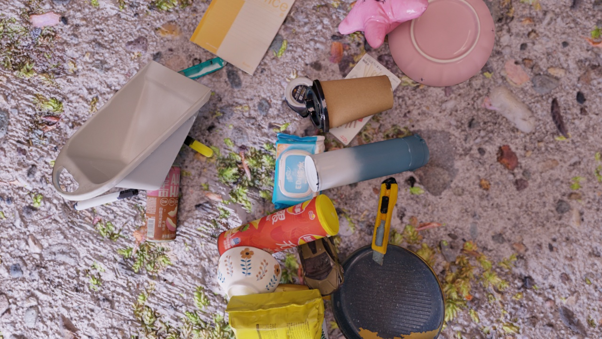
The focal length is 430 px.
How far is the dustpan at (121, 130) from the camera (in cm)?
74.7
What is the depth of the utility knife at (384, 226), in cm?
75.7
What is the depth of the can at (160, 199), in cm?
81.6
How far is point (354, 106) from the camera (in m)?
0.703
